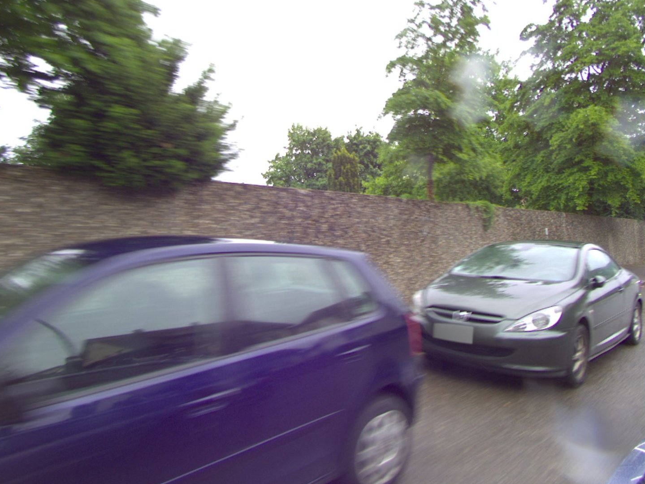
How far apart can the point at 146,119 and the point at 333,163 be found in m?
20.5

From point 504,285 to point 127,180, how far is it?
14.8 ft

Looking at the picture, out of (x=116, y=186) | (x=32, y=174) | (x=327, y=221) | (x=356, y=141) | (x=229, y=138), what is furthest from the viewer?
(x=356, y=141)

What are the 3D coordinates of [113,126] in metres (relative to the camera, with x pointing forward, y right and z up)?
(4.76, -2.33, 1.23)

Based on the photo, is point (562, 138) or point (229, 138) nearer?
point (229, 138)

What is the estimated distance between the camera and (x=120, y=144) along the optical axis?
16.4 feet

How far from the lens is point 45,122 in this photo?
507 cm

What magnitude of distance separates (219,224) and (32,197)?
242 cm

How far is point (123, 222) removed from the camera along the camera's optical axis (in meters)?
5.50

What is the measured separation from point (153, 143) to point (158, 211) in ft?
3.17

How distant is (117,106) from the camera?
181 inches

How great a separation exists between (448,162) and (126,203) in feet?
35.0

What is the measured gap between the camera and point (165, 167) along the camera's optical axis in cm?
531

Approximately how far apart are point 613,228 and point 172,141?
20.8m

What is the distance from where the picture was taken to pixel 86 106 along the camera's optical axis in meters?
4.68

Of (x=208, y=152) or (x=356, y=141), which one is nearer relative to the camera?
(x=208, y=152)

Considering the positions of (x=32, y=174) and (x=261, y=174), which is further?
(x=261, y=174)

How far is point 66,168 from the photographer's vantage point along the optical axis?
5.02m

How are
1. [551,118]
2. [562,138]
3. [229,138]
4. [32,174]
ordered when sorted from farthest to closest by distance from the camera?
[551,118]
[562,138]
[229,138]
[32,174]

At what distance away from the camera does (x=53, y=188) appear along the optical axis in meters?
4.93

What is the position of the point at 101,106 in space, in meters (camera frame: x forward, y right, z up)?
(4.79, -2.47, 1.46)

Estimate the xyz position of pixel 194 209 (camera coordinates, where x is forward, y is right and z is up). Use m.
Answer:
(6.20, -1.82, 0.45)

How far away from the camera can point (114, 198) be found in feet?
17.8
